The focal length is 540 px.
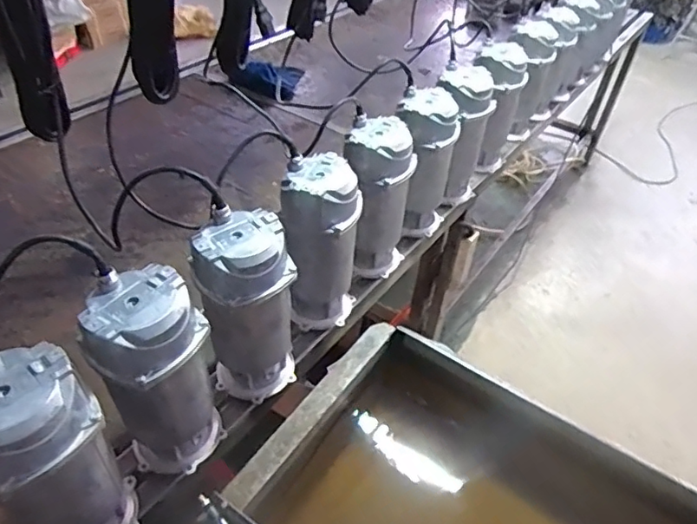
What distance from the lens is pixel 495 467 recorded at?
1.006 metres

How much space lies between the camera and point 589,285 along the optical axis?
91.79 inches

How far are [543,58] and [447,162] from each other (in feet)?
1.734

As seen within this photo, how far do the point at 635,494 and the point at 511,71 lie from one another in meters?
0.913

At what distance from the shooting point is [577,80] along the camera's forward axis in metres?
1.840

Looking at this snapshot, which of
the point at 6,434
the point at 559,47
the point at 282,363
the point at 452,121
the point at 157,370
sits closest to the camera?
the point at 6,434

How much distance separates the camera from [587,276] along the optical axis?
236.9cm

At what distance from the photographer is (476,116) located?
3.814ft

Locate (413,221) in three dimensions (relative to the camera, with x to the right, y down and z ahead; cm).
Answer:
(14.3, -8.8, 118.6)

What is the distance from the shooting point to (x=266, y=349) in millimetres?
827

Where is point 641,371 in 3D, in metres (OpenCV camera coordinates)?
(1.115, 0.418, 2.063)

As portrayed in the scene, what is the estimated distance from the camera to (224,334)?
0.786 m

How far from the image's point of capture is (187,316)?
64.0 centimetres

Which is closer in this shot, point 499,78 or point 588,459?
point 588,459

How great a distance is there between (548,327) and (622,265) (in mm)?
567

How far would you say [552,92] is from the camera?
169.1 centimetres

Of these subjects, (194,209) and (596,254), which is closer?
(194,209)

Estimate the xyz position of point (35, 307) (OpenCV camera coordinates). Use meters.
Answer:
(-0.584, 0.085, 1.011)

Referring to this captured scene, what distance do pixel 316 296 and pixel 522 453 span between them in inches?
18.55

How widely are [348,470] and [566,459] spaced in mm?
386

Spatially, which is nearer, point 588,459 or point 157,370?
point 157,370

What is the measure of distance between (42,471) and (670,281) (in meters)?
2.498

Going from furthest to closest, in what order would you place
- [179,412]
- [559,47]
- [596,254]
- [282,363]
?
[596,254] > [559,47] > [282,363] > [179,412]
